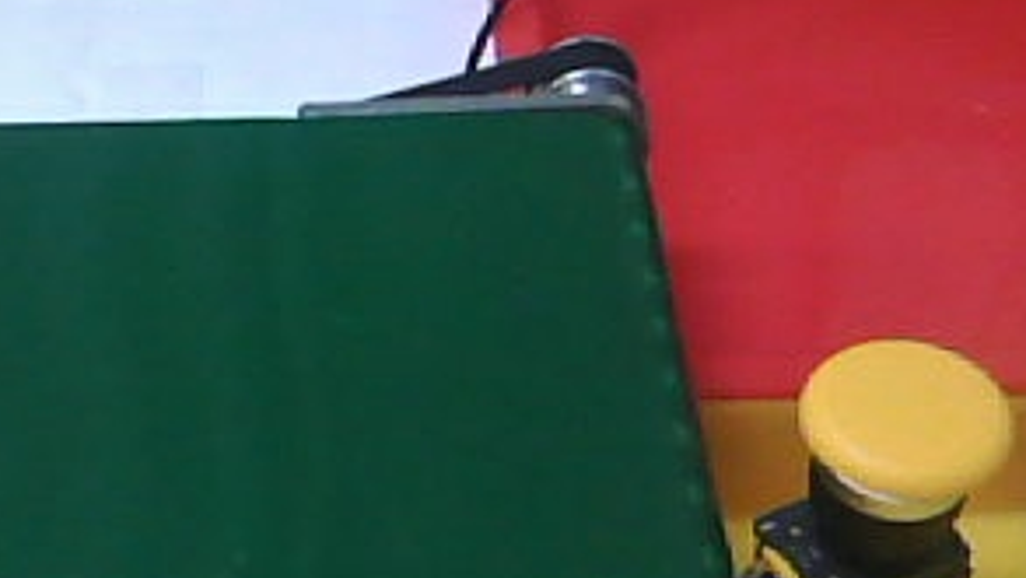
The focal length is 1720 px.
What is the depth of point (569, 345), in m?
0.34
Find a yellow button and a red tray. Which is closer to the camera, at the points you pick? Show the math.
Yellow button: at (905, 422), depth ≈ 31.5 cm
Red tray: at (999, 64), depth ≈ 50.9 cm
Comparison: 31.5 < 50.9
Closer: yellow button
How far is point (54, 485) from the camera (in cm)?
31.9
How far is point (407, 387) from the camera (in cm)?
33.4
